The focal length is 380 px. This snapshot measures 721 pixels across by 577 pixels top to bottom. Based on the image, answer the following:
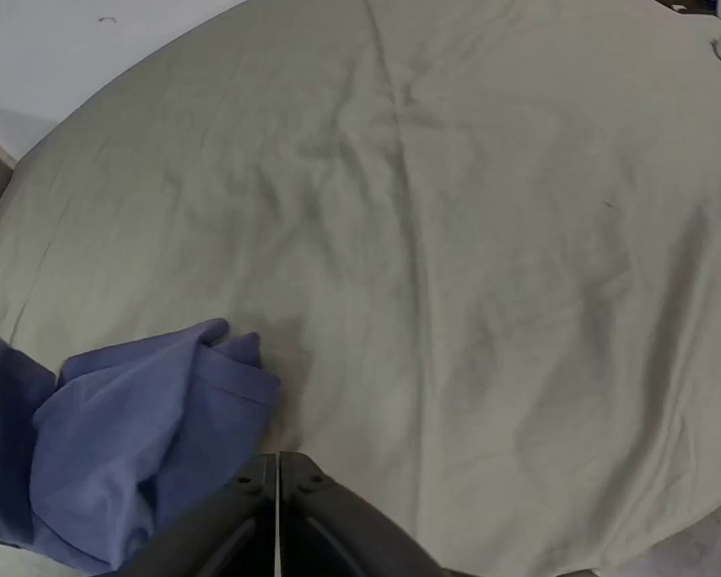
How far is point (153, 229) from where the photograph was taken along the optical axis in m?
0.336

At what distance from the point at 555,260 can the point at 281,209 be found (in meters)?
0.201

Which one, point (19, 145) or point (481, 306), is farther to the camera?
point (19, 145)

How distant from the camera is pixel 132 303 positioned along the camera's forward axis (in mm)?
290

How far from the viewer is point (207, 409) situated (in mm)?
180

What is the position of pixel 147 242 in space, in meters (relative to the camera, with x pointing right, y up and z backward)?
(-0.204, 0.047, -0.329)

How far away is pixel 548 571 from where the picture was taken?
0.132m

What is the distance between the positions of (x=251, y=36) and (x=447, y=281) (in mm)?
608

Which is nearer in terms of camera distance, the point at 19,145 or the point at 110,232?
the point at 110,232

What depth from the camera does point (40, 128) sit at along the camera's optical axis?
84.4 cm

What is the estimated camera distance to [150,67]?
0.720 meters

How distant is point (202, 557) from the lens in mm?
53

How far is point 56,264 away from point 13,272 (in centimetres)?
15.2

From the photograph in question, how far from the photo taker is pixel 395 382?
0.200m

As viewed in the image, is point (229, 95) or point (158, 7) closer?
point (229, 95)

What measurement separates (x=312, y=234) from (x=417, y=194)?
0.261ft

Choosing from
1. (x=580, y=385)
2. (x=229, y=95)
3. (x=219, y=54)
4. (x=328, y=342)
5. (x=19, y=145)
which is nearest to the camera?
(x=580, y=385)

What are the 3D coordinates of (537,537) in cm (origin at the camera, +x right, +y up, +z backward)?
(8.8, -11.0, -14.2)

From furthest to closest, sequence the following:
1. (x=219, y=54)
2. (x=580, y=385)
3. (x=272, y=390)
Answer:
1. (x=219, y=54)
2. (x=272, y=390)
3. (x=580, y=385)

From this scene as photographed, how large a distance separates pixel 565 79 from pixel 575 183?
0.139 metres

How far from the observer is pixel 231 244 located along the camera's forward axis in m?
0.290

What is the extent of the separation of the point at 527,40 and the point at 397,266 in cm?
31.8

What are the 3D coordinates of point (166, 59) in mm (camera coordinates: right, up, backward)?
(-413, 536, -696)
